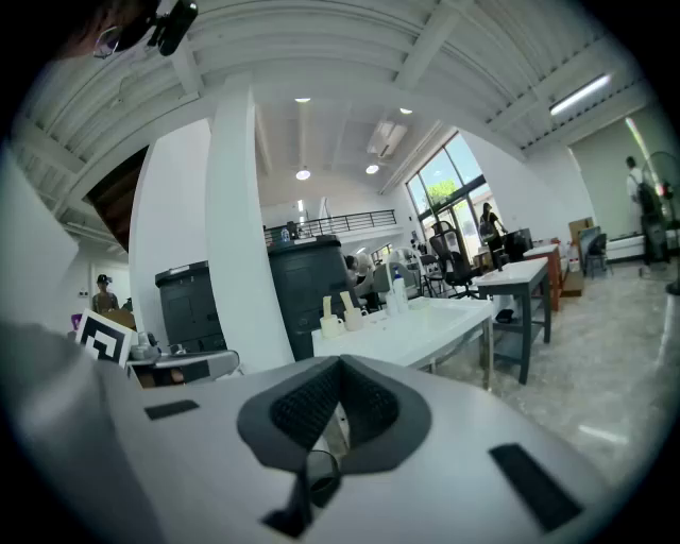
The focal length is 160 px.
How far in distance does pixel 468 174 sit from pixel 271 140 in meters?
6.068

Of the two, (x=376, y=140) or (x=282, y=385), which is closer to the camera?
(x=282, y=385)

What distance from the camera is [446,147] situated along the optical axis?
3.886 m

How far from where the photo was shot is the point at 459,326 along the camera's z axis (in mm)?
467

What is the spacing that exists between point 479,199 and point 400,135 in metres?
3.315

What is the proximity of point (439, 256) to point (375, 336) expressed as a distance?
196.5cm

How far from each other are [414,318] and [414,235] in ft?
21.436

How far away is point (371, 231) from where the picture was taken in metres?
6.574

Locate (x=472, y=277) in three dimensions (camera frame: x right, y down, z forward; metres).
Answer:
(1.669, 0.050, 1.720)

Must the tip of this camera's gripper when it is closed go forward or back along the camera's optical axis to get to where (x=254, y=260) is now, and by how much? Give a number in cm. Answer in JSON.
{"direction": "forward", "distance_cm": 48.5}

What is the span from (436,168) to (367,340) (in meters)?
6.578

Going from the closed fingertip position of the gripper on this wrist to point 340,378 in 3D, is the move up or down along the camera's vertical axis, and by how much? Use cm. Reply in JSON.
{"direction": "down", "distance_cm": 2.0}

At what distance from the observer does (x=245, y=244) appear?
58.6 centimetres

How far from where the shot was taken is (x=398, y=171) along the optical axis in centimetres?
552.3

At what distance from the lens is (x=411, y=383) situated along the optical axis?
6.6 centimetres

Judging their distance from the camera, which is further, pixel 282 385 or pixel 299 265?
pixel 299 265

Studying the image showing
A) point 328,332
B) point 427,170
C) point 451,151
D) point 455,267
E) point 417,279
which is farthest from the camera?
point 427,170

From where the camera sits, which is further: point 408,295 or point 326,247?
point 408,295

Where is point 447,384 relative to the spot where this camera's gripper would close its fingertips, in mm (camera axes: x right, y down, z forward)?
(58, 0, -47)

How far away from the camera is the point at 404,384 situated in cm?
6.6

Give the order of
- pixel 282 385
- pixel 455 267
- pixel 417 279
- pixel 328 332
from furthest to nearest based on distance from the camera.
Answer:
1. pixel 455 267
2. pixel 417 279
3. pixel 328 332
4. pixel 282 385

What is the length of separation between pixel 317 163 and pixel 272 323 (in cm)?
645.2

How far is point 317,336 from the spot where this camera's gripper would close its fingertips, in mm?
690

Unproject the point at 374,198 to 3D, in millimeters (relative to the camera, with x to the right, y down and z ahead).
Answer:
(1463, -3382, 6681)

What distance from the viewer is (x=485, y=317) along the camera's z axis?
0.493 meters

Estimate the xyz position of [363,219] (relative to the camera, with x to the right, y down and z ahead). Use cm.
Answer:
(94.2, -231.5, 656.4)

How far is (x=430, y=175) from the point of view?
4.972 metres
